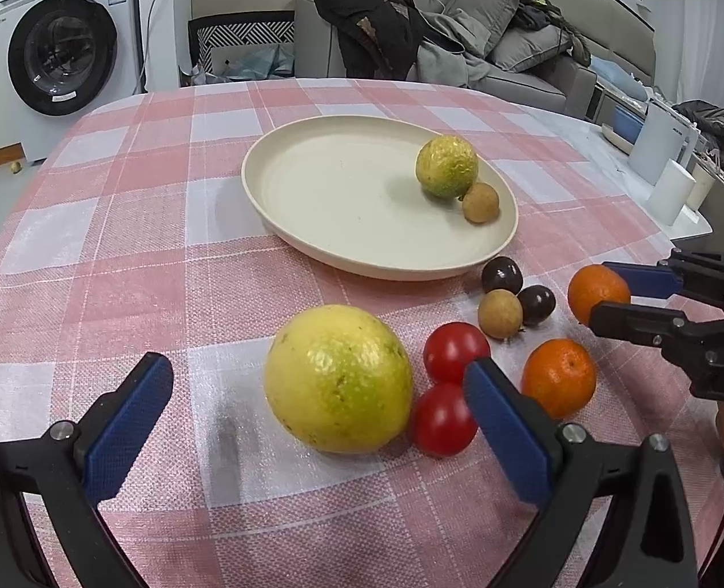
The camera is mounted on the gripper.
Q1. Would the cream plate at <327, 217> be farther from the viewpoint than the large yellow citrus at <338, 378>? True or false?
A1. True.

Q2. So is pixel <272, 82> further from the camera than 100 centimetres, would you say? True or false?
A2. False.

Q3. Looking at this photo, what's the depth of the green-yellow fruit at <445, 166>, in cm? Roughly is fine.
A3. ~27 centimetres.

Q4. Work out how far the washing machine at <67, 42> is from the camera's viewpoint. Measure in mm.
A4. ~802 millimetres.

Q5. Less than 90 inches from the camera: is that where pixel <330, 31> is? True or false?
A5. True.

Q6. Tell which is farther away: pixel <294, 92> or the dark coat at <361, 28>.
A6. The dark coat at <361, 28>.

